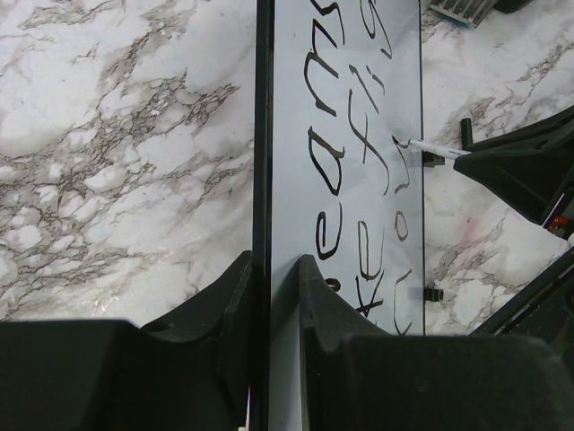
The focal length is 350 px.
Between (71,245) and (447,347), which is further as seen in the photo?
(71,245)

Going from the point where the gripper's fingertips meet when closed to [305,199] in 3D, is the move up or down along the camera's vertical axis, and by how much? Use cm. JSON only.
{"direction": "up", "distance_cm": 2.7}

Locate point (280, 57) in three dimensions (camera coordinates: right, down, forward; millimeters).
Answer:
(-4, -63, 136)

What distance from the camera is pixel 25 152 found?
0.34 m

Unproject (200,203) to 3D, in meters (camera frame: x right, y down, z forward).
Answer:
(-0.092, -0.017, 0.362)

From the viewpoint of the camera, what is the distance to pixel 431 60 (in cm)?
41.5

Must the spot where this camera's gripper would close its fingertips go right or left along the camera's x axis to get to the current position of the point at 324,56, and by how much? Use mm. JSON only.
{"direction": "right", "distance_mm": 23}

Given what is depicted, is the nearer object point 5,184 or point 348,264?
point 348,264

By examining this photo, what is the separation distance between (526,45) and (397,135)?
0.959 feet

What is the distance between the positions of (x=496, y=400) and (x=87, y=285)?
0.38 meters

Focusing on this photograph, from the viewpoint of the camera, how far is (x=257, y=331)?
4.79 inches

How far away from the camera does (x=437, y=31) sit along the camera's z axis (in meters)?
0.42

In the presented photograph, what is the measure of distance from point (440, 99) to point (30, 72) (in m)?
0.44

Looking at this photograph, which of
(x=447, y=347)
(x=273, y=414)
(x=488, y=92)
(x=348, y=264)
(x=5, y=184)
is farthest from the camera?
(x=488, y=92)

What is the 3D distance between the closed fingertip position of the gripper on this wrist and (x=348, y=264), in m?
0.06

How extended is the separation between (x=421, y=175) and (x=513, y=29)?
0.807ft

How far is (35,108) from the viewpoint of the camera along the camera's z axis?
343 mm

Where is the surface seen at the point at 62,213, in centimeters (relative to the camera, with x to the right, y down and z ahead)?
(-22.2, -0.6, 34.0)

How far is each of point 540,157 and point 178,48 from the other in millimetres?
345

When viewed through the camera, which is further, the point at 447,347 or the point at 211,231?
the point at 211,231

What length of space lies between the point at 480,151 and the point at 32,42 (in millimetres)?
432

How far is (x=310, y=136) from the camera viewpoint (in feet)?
0.51

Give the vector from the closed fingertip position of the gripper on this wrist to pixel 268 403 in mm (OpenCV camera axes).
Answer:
(-1, 44, -31)

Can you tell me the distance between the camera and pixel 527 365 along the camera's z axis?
0.03m

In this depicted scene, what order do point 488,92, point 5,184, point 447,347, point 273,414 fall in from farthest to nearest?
1. point 488,92
2. point 5,184
3. point 273,414
4. point 447,347

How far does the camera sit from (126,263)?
347mm

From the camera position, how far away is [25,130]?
0.34 m
